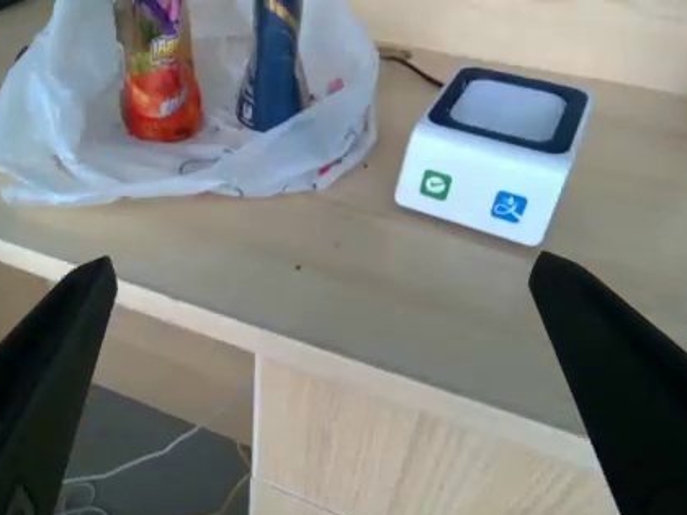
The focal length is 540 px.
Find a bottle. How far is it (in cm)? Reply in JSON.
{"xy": [161, 87], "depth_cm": 39.1}
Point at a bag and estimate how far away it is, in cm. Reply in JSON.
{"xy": [54, 139], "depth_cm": 34.2}
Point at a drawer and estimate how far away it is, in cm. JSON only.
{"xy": [447, 484], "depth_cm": 31.3}
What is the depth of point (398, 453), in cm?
31.0
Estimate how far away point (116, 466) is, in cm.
122.3
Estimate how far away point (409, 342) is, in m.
0.284
